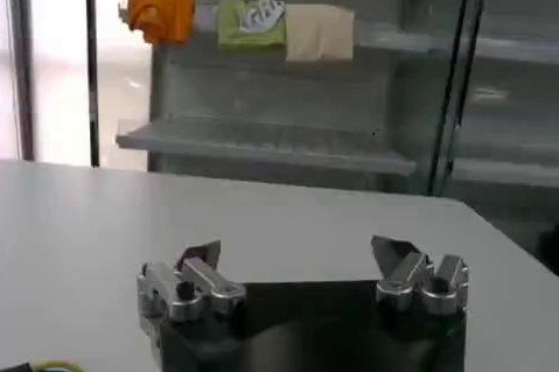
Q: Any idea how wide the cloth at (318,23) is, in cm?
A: 18.6 centimetres
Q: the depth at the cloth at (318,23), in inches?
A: 42.4 inches
